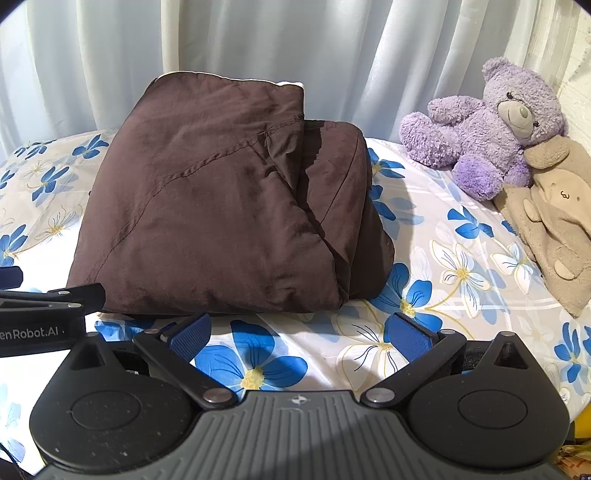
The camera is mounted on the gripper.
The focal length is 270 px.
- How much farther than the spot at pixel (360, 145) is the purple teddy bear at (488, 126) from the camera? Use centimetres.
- My estimate is 9.2 centimeters.
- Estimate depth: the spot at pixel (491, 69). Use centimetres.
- It's about 33.3 centimeters away.
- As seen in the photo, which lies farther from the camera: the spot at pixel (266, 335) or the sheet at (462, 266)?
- The sheet at (462, 266), by depth.
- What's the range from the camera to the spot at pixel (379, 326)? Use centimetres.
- Looks like 26.3 centimeters.
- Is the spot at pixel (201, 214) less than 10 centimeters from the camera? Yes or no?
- No
